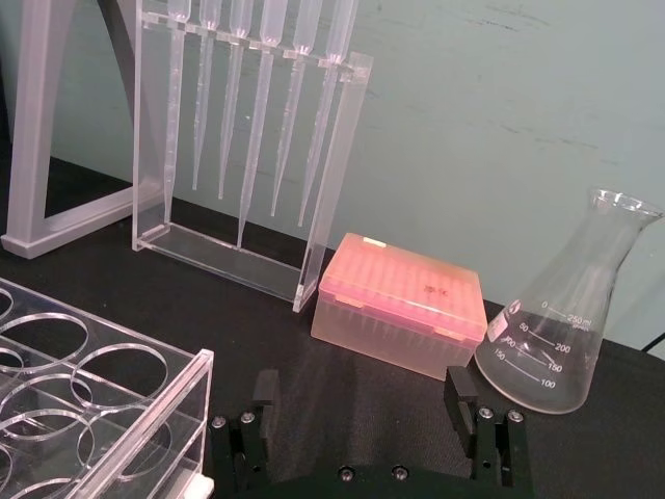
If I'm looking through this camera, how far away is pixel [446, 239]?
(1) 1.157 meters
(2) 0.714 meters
(2)

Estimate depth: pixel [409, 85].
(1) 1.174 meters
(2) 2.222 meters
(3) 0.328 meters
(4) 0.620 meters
(4)

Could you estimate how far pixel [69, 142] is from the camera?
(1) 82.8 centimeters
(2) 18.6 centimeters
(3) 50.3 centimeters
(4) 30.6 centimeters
(1)

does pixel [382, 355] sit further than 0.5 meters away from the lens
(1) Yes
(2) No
(2)

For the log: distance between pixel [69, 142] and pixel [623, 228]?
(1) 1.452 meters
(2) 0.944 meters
(2)

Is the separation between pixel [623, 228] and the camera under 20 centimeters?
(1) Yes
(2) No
(2)

